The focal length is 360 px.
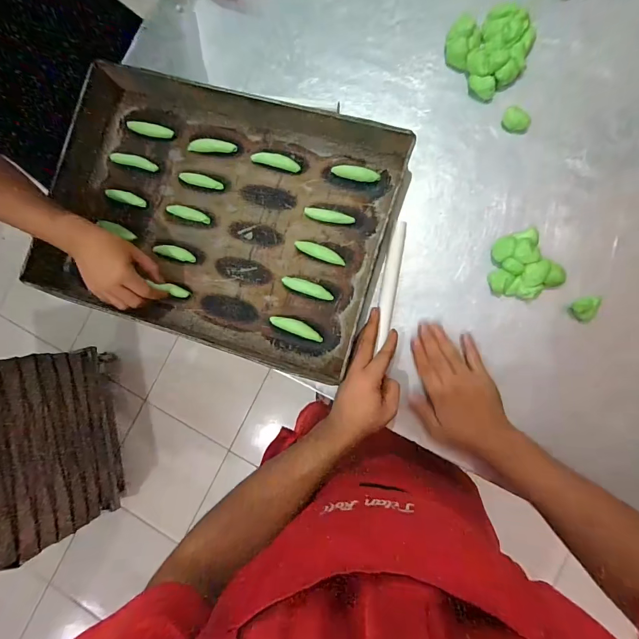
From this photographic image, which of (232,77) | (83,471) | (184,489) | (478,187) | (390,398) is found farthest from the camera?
(184,489)

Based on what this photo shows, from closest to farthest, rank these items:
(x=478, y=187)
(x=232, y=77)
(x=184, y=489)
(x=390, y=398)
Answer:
(x=390, y=398) → (x=478, y=187) → (x=232, y=77) → (x=184, y=489)

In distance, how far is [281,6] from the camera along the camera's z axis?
59.9cm

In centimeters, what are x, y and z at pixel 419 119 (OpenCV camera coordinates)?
(15.0, -30.2, 54.8)

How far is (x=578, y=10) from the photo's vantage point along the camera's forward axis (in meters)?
0.522

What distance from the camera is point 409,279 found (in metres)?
0.539

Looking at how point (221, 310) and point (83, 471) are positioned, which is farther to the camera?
point (83, 471)

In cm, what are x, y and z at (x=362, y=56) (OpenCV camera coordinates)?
(6.8, -41.4, 57.2)

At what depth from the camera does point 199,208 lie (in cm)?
57.4

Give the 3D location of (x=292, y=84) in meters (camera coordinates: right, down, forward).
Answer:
(-0.043, -0.374, 0.578)

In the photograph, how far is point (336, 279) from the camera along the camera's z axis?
0.545m

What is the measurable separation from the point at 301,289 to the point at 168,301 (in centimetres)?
20.1

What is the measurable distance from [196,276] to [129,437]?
1052 millimetres

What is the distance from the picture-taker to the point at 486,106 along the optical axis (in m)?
0.539

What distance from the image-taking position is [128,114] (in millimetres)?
594

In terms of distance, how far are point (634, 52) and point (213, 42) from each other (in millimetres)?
626

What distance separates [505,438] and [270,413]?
1.093 metres

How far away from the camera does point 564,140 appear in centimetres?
52.1

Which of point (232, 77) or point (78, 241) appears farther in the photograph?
point (232, 77)

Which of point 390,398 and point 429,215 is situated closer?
point 390,398

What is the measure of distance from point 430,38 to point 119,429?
1.444 meters

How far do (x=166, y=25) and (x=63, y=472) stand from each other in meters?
1.158

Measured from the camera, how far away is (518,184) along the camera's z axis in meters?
0.527
